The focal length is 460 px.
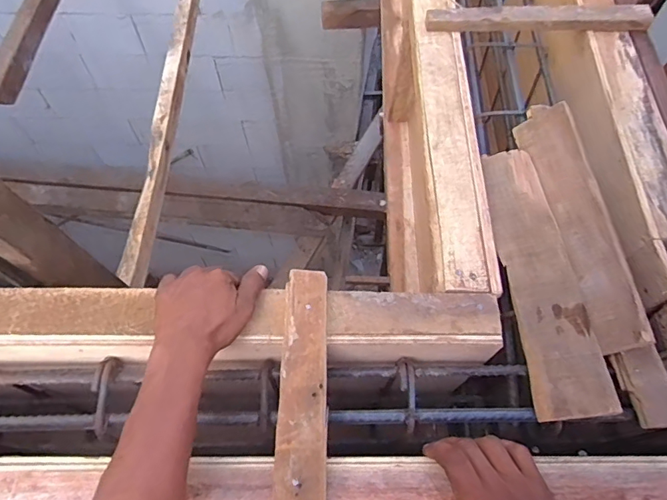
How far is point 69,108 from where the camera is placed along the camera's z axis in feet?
7.41

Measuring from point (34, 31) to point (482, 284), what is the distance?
1414 mm

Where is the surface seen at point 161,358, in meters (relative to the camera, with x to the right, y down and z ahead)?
(-0.152, 0.096, 0.412)

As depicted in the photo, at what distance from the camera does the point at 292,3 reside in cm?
178.3

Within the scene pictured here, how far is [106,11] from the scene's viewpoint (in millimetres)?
1829

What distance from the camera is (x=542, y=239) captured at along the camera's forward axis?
548mm

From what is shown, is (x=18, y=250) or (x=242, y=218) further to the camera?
(x=242, y=218)

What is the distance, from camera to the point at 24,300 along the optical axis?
0.51m

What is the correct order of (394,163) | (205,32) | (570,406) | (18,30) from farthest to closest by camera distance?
(205,32) → (18,30) → (394,163) → (570,406)

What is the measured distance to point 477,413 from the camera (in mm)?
488

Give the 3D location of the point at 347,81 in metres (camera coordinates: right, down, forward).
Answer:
(0.064, -0.767, 2.100)

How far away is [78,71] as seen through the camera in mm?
2075

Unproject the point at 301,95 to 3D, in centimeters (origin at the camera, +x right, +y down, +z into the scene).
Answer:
(-15.1, -73.1, 218.5)

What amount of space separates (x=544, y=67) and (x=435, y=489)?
67.6 cm

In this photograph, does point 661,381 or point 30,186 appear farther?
point 30,186

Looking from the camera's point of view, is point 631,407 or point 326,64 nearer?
point 631,407

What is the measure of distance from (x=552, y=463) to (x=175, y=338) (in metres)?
0.37

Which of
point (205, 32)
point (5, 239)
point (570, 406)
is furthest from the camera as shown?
point (205, 32)

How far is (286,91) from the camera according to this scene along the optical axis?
2162 mm

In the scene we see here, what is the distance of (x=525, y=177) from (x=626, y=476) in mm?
353

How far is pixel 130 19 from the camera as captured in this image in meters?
1.86

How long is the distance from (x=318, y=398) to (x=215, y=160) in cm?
230.0

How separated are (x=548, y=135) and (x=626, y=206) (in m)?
0.13
